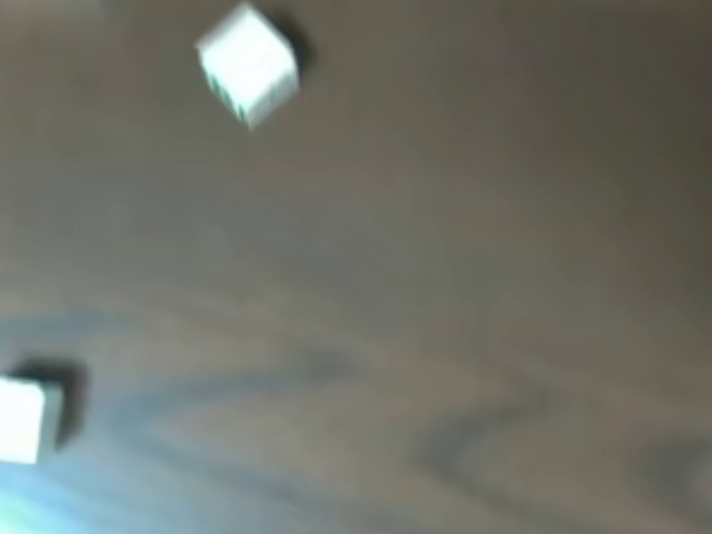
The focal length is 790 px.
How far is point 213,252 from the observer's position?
0.348 meters

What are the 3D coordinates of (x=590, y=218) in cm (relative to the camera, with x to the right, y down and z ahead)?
(9.9, -2.0, 36.0)

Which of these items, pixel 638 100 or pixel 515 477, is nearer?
pixel 515 477

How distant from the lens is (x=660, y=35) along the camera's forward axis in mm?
375

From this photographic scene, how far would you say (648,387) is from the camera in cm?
34.9

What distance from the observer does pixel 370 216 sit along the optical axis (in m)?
0.355

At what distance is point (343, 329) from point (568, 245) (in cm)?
10.4

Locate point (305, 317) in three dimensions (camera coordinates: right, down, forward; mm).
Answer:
(-23, 23, 346)

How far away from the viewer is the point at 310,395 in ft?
1.117

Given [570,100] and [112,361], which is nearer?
[112,361]

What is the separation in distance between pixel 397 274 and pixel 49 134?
0.565ft

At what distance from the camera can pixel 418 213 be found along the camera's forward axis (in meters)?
0.356

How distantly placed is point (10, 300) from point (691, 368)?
0.980 ft

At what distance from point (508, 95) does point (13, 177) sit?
0.227 metres

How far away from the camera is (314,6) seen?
14.54 inches

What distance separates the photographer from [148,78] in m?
0.359

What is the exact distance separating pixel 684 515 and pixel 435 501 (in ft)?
0.336

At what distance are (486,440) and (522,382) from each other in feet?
0.096

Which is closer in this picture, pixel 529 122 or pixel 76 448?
pixel 76 448

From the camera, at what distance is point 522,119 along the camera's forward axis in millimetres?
366

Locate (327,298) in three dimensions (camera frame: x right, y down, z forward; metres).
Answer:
(-0.014, 0.014, 0.348)
